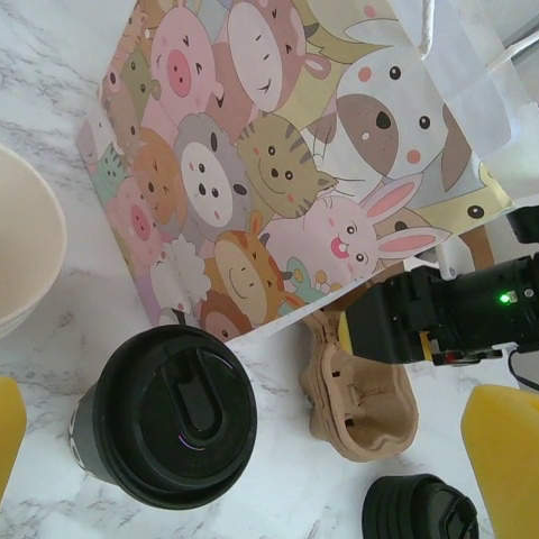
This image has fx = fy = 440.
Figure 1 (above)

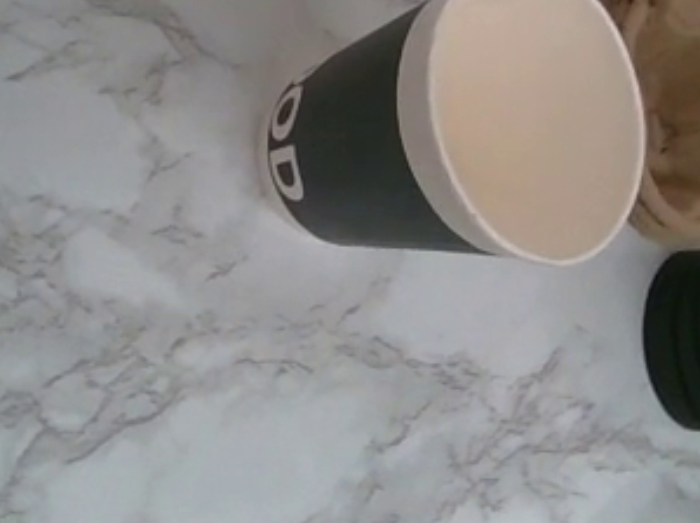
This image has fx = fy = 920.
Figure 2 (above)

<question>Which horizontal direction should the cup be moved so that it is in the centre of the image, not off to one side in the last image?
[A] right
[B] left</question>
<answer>B</answer>
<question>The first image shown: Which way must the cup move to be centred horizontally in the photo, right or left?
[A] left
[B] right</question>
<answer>B</answer>
